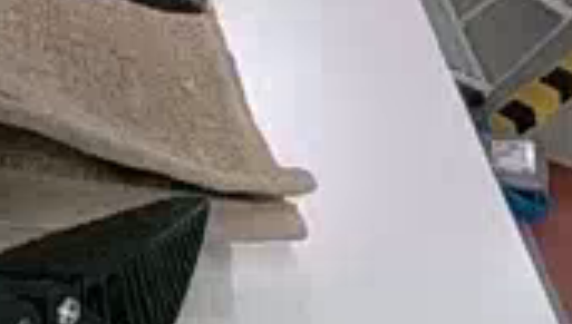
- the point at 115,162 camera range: 26 centimetres
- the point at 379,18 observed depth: 47 centimetres
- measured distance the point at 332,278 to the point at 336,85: 12 centimetres
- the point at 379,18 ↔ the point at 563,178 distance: 247 centimetres
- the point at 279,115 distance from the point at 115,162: 10 centimetres
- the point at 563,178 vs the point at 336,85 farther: the point at 563,178
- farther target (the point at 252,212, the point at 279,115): the point at 279,115
